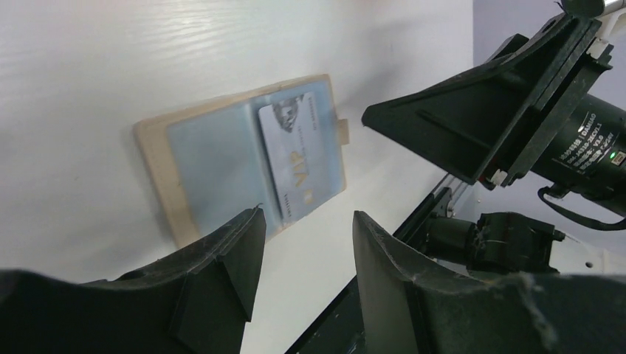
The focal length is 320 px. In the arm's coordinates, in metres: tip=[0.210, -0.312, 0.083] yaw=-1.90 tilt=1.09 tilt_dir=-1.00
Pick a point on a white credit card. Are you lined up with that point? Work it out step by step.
White credit card: pixel (288, 118)
Spot straight below the gripper: (218, 197)
Offset right in the image ≈ 0.057 m
Offset up in the image ≈ 0.052 m
Image right, in the arm's axes = (cos(yaw), sin(yaw)) = (cos(-1.90), sin(-1.90)) = (-0.323, -0.946)
Image up, in the arm's axes = (-sin(yaw), cos(yaw)) = (0.946, -0.323)
Move = offset right · image right + offset up · image up = 0.057 · (-0.323, -0.946) + 0.052 · (0.946, -0.323) = (0.031, -0.071) m
New position = tip + move = (0.210, -0.312) + (0.031, -0.071) = (0.241, -0.383) m
Distance to move = √(0.031² + (-0.071)²) = 0.077 m
Lined up (within 0.02 m)? 0.077 ≥ 0.02, so no
